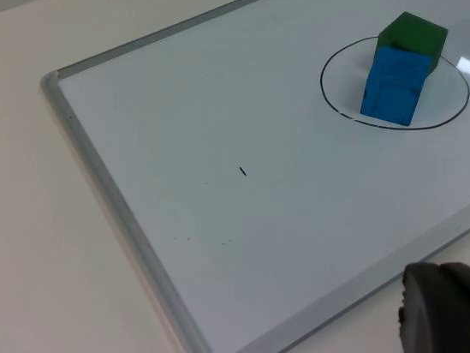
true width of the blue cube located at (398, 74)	2 in
